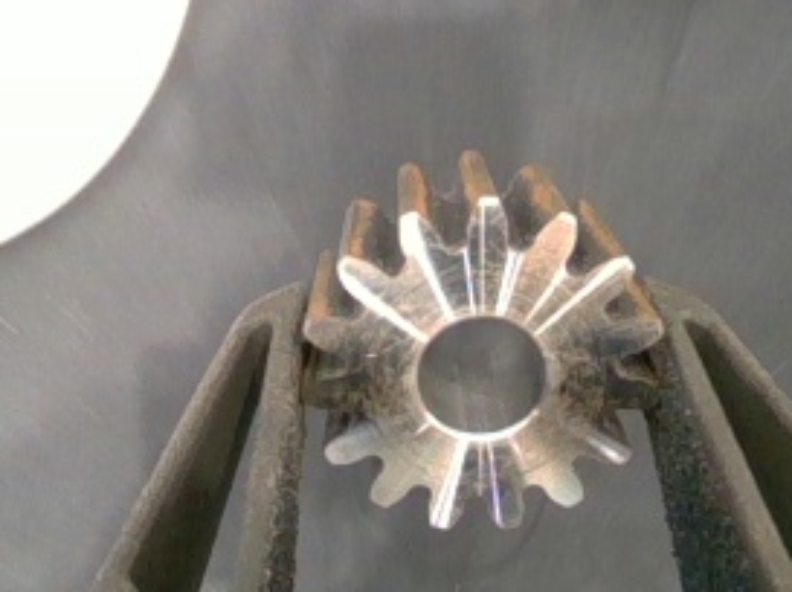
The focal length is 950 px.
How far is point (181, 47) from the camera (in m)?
0.16
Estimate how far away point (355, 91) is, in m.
0.16
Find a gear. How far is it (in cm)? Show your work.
Position in the image: (480, 311)
Endpoints: (310, 299), (607, 380)
Size in pixels = √((607 - 310)² + (380 - 299)²) = 308 px
Physical size ≈ 3.5 cm
Distance from the camera = focal length × physical size / size in pixels = 950 × 3.5 / 308 = 10.8 cm
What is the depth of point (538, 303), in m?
0.10
